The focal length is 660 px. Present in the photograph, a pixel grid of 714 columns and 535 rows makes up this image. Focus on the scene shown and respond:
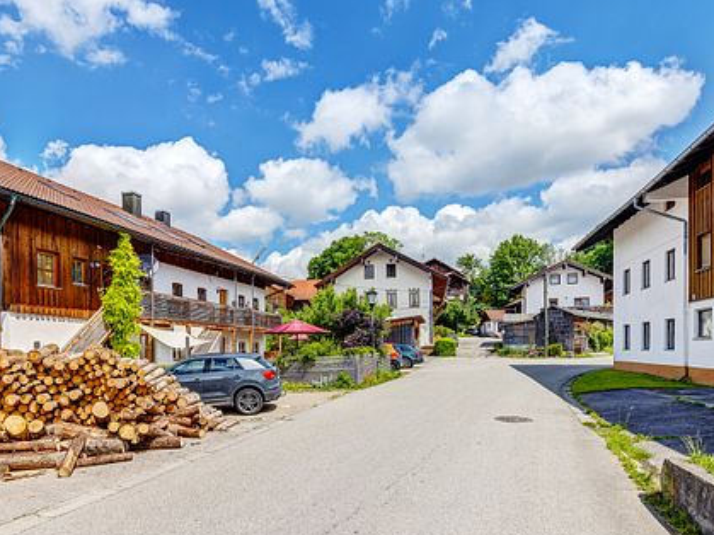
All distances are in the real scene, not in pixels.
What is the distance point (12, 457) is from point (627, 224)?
27759mm

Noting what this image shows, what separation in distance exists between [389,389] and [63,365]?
1360 centimetres

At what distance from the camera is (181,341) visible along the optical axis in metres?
24.2

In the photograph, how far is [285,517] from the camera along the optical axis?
6.69 m

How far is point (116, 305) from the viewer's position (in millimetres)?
22884

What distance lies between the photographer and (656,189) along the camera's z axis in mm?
24731

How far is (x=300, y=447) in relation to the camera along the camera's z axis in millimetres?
11158

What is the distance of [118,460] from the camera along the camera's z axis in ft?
32.9

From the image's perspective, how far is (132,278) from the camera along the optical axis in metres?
23.8

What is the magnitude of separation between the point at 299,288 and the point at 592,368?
39604mm

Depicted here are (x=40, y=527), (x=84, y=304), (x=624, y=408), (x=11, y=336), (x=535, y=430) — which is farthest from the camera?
(x=84, y=304)

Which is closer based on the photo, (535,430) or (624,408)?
(535,430)

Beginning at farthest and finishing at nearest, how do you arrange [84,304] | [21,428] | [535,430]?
[84,304] → [535,430] → [21,428]

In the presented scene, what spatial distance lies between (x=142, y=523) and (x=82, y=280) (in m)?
17.9

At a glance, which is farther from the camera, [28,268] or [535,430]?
[28,268]

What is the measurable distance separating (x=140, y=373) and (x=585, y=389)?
1470 cm

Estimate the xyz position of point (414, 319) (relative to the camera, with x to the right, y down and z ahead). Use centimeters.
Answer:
(423, 381, 4885)

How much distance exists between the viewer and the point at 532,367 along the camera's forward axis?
36.4m

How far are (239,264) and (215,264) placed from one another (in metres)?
2.38

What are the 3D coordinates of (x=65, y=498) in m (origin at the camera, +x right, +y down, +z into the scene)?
(-3.44, 2.72, 7.79)

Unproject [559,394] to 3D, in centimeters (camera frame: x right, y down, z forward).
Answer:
(611, 383, 2027)

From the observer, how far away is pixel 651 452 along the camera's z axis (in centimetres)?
993

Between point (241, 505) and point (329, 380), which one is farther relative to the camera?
point (329, 380)
